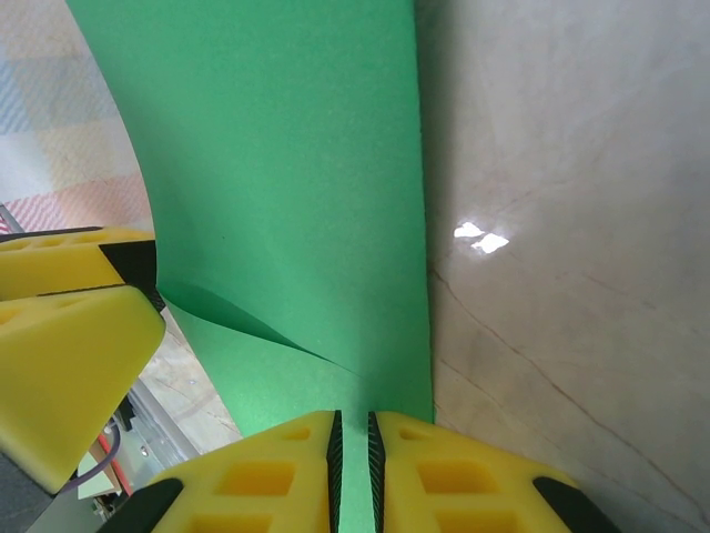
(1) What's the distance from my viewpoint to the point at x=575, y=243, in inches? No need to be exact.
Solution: 2 inches
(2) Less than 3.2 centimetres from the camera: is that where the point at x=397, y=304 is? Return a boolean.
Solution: false
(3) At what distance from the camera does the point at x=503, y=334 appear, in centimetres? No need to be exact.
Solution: 6 centimetres
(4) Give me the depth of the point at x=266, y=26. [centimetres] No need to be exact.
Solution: 7 centimetres
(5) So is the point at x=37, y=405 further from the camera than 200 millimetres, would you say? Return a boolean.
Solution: false
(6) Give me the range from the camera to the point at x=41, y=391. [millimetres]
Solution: 85 millimetres
